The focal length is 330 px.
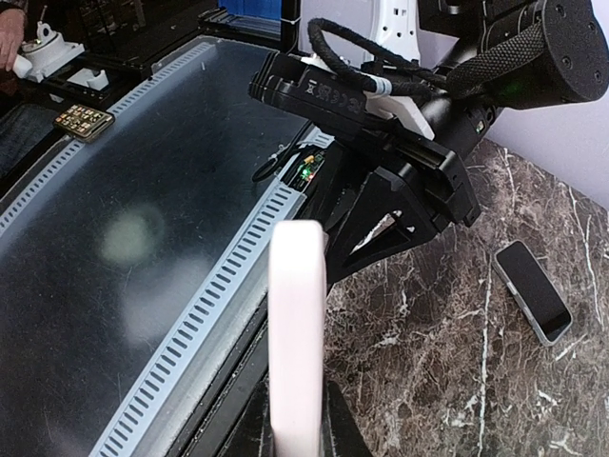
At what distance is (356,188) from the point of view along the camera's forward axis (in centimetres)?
21.5

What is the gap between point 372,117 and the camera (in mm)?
169

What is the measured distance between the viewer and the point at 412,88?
14.5 cm

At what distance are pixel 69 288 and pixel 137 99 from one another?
37.4 centimetres

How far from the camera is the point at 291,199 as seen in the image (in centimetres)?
41.7

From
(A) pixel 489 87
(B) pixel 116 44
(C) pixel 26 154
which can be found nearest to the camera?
(A) pixel 489 87

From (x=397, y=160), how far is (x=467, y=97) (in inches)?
2.44

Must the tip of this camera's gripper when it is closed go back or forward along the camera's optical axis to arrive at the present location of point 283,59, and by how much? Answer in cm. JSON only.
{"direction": "forward", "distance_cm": 3.3}

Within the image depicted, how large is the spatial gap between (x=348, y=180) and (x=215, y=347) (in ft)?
0.716

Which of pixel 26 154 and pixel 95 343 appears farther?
pixel 26 154

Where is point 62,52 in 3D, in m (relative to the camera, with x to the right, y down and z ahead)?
(-0.572, -0.433, 0.577)

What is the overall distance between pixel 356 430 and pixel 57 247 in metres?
0.448

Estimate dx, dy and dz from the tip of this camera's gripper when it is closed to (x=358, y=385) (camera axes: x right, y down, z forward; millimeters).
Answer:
(63, 106, 207)

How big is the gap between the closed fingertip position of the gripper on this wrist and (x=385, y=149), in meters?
0.135

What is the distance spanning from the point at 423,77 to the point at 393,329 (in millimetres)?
263

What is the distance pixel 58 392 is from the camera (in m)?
0.264

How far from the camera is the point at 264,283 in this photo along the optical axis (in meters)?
0.355

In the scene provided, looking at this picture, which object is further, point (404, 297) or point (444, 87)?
point (404, 297)

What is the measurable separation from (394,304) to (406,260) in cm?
6.0

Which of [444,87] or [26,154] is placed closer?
[444,87]

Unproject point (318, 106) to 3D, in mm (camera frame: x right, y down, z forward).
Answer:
(10, -53, 133)

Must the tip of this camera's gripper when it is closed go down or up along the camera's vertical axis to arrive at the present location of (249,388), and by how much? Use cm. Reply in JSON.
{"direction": "down", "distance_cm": 10.5}

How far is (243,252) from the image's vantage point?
373 millimetres

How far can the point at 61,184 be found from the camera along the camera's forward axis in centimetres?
41.7

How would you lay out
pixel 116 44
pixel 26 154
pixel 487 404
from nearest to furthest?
pixel 487 404
pixel 26 154
pixel 116 44

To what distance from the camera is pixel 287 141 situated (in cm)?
47.5

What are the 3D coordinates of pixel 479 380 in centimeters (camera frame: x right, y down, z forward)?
(20.7, 17.0, 30.1)
